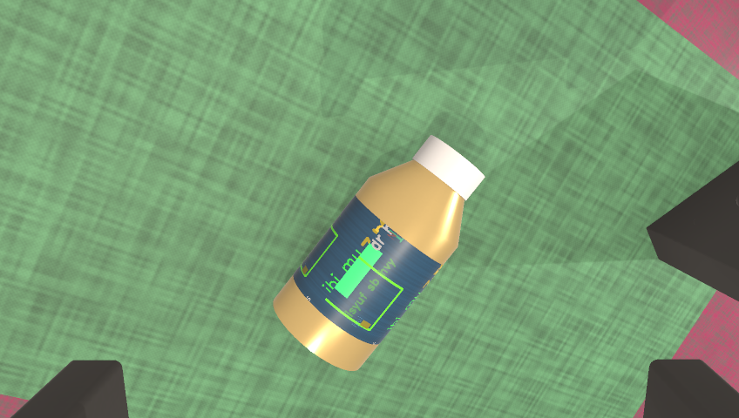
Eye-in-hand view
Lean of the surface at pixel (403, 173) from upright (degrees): 14
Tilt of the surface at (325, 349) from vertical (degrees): 79
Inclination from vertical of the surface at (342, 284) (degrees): 53
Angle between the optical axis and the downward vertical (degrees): 25
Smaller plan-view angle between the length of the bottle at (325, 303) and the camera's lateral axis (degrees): 50
